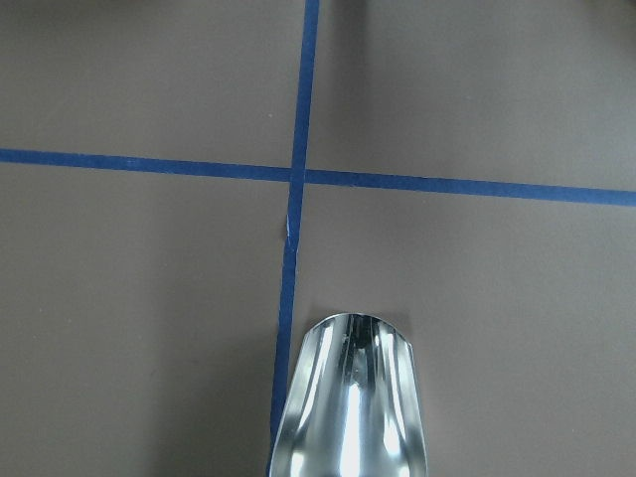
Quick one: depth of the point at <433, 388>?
322 millimetres
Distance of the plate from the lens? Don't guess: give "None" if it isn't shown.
None
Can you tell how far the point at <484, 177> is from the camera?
320 millimetres
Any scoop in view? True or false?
true
